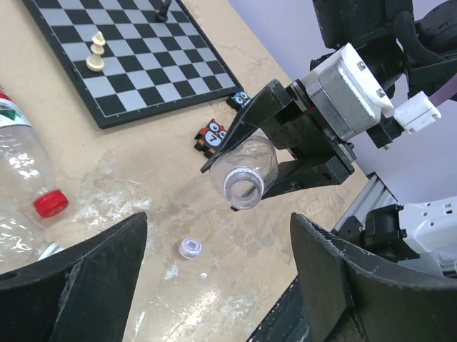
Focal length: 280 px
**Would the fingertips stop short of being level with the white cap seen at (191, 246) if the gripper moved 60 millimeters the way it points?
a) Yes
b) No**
a) Yes

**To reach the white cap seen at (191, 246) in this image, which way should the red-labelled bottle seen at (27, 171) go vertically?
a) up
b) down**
b) down

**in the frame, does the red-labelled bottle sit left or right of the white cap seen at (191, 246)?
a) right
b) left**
b) left

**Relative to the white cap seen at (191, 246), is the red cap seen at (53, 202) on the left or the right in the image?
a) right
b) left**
b) left

